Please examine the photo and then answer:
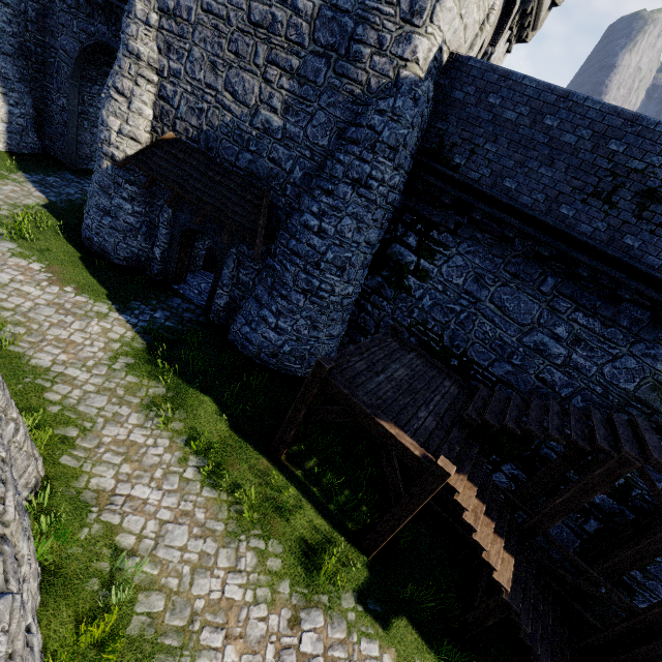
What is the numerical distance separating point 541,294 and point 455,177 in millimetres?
3995

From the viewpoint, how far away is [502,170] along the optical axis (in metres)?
8.59

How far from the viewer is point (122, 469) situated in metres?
6.95

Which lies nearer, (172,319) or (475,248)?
(475,248)

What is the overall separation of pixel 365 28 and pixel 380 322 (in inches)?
319

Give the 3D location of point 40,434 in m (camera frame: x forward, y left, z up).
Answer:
(6.29, 5.51, -1.97)

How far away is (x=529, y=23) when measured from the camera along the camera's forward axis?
12.8 m

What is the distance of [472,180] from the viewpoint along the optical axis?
902 cm

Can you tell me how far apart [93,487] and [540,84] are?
42.9 feet

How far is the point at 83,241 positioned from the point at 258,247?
340 inches

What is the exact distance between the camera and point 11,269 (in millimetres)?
10508

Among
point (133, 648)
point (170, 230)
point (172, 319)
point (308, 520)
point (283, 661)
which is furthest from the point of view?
point (170, 230)

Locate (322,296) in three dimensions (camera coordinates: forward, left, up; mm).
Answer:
(9969, 265, 1044)

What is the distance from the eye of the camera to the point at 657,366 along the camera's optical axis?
8070 mm

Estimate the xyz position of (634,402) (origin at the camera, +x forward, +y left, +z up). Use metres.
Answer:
(8.45, -7.75, -1.84)

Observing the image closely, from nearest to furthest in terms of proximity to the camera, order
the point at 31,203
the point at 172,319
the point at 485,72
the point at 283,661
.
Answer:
the point at 283,661 → the point at 485,72 → the point at 172,319 → the point at 31,203

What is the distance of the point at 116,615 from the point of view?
15.7 ft

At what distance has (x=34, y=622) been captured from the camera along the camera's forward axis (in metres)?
3.81

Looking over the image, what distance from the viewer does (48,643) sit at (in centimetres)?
422

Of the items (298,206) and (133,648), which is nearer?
(133,648)

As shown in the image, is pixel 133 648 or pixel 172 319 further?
pixel 172 319

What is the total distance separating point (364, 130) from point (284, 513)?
9.46 m

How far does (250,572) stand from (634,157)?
38.4ft
